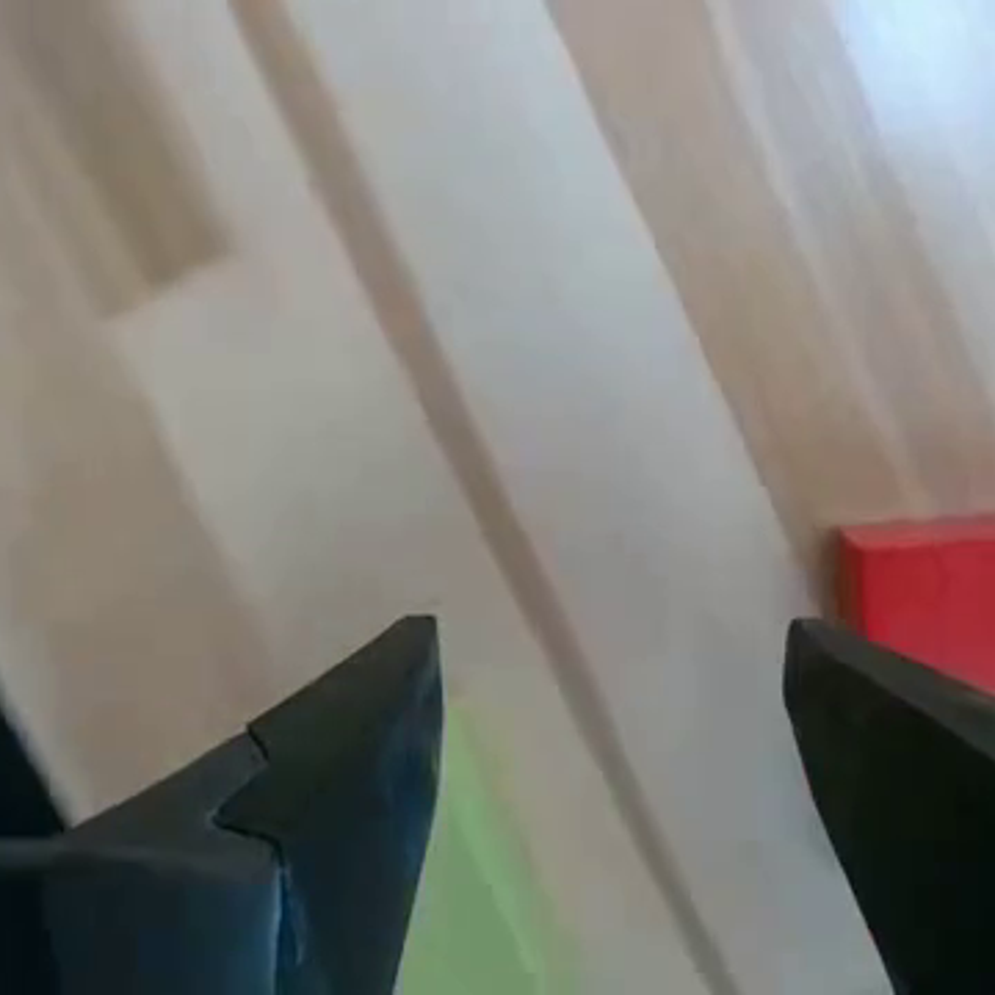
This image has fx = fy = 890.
<question>If a cloth is pulled across the picture starting from the right edge, which gets covered first: the red block at <965, 609> or the green block at <457, 827>?
A. the red block
B. the green block</question>
<answer>A. the red block</answer>
<question>To pass between the green block at <457, 827> and the red block at <965, 609> without going around either, which side of the green block at <457, 827> should the fingers skim past, left or right?
A. left
B. right</question>
<answer>B. right</answer>
